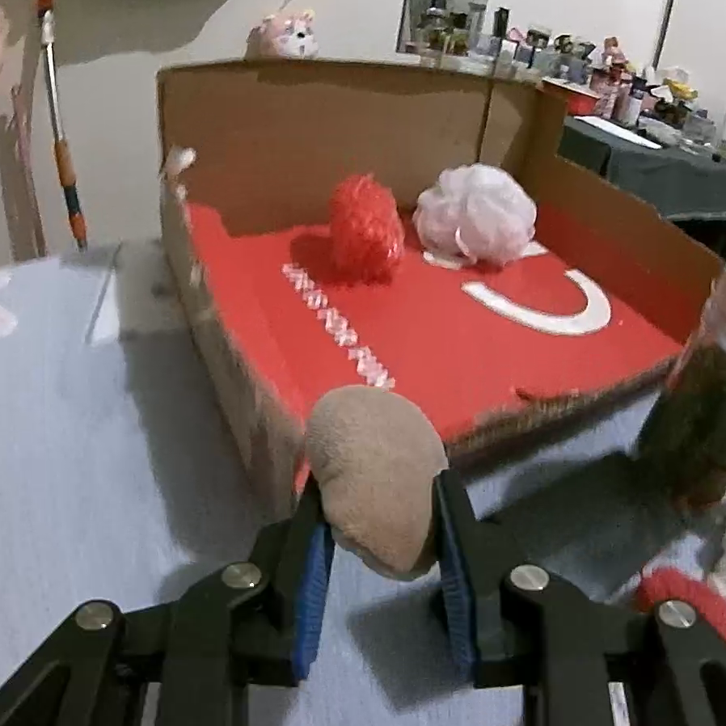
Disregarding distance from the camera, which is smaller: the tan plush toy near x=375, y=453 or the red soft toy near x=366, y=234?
The tan plush toy.
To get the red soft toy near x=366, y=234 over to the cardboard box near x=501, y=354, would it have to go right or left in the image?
Right.
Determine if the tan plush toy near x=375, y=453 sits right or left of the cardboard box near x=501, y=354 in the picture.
Left.
